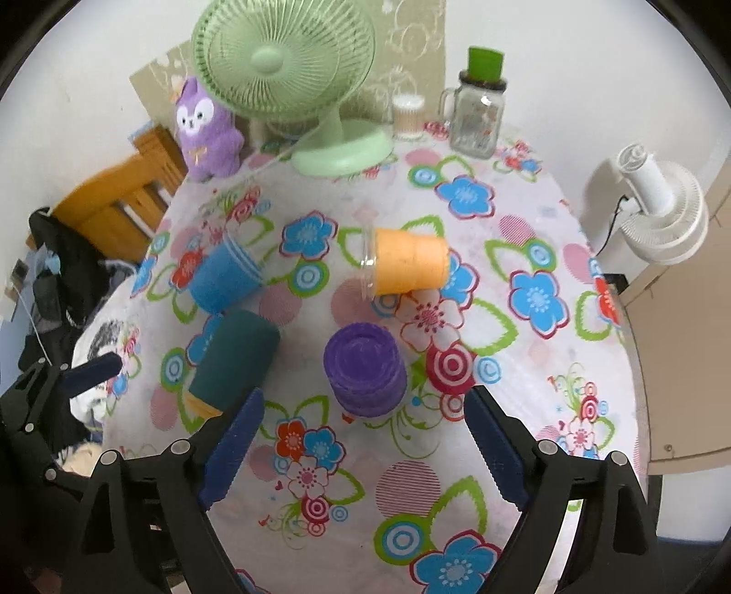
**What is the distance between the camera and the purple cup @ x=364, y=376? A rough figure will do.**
19 cm

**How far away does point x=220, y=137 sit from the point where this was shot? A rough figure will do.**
38 cm

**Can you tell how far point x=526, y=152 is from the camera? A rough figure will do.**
39 cm

